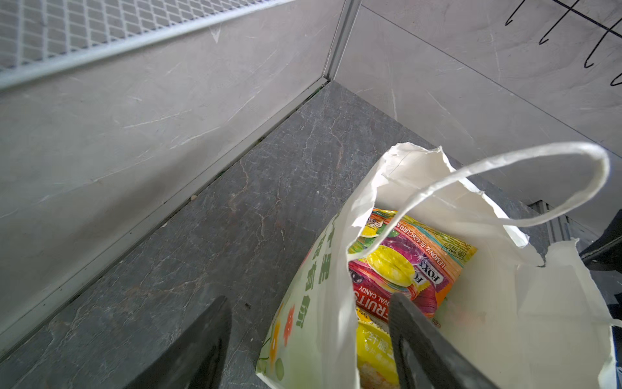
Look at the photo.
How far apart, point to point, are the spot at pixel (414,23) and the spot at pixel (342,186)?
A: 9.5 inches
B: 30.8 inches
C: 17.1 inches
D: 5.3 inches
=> C
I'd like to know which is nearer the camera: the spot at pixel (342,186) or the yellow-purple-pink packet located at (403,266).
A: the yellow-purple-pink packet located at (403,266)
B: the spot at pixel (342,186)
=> A
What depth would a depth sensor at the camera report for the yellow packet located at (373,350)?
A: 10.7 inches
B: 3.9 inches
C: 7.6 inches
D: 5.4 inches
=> C
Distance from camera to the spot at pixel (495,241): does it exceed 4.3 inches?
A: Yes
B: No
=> A
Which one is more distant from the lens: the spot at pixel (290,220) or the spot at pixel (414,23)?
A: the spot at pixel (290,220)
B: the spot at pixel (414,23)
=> B
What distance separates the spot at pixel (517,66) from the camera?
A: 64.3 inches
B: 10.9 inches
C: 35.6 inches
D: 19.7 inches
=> D
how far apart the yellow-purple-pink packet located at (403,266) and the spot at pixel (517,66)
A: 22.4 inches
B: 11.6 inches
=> A
